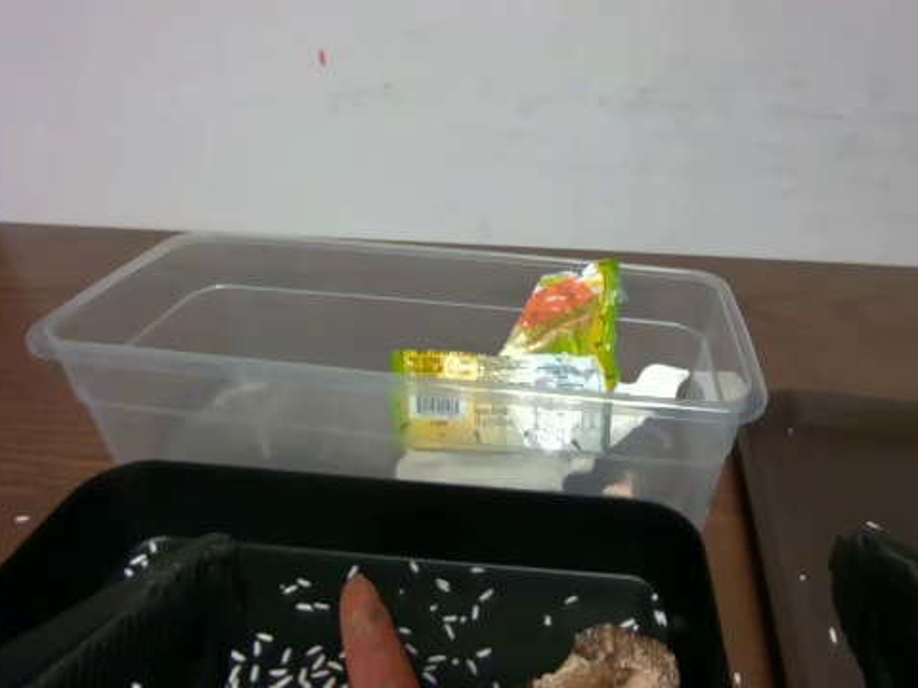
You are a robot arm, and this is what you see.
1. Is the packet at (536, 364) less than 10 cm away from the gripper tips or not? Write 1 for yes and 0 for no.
0
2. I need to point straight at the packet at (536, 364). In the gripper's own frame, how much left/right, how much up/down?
left 0.5 cm, down 7.9 cm
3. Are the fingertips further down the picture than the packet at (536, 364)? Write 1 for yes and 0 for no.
1
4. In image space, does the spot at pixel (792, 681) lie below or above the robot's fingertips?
below
